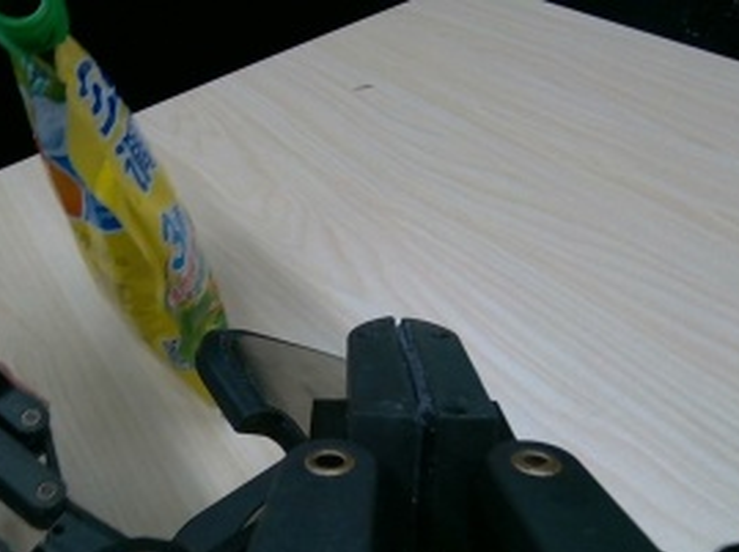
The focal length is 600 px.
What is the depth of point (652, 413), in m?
0.257
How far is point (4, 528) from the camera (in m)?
0.254
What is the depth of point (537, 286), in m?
0.314
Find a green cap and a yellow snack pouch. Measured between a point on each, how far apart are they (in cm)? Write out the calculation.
Green cap: pixel (31, 34), depth ≈ 14.9 cm
Yellow snack pouch: pixel (130, 221), depth ≈ 20.1 cm
Offset across the image ≈ 3.9 cm
Depth offset = 20.1 - 14.9 = 5.2 cm
Distance = √(offset across the image² + depth offset²) = √(3.9² + 5.2²) = 6.5 cm
